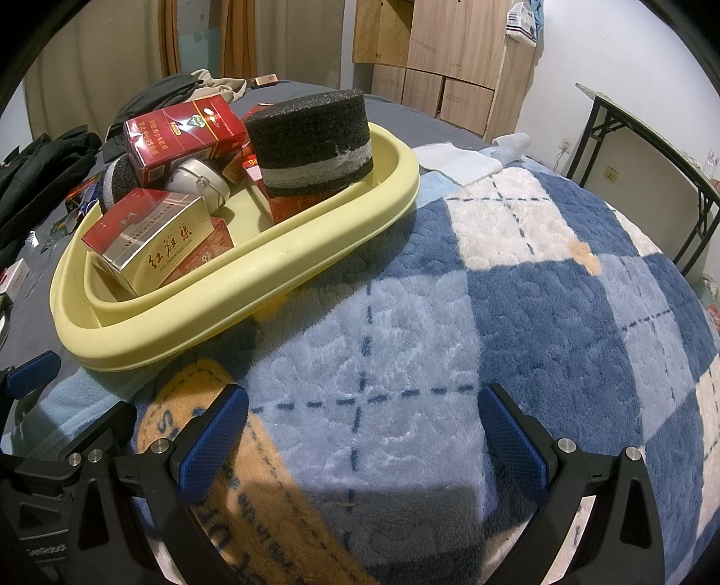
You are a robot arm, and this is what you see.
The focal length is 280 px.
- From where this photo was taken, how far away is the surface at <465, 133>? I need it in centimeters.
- 31.1 centimeters
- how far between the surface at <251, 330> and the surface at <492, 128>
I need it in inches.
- 73.2 inches
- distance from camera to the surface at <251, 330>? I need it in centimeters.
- 14.8 centimeters
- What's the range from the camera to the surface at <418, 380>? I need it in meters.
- 0.131 meters
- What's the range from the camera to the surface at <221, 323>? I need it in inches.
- 4.8 inches
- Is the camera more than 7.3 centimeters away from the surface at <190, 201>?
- yes
